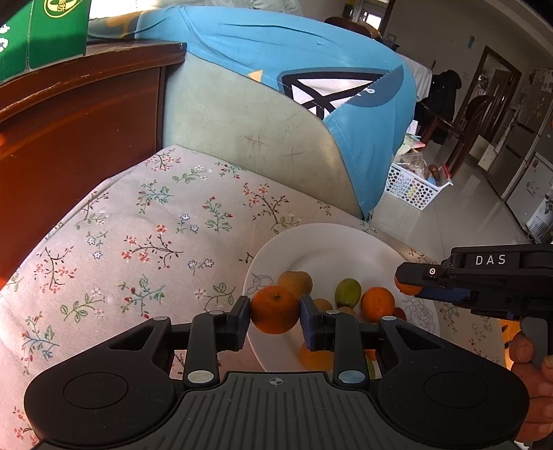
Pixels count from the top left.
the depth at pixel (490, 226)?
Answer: 141.7 centimeters, roughly.
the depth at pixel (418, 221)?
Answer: 107.9 centimeters, roughly.
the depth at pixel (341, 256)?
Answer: 27.0 centimeters, roughly.
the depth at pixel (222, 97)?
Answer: 28.6 centimeters, roughly.
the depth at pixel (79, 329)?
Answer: 15.3 centimeters, roughly.
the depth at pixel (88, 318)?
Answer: 16.3 centimeters, roughly.
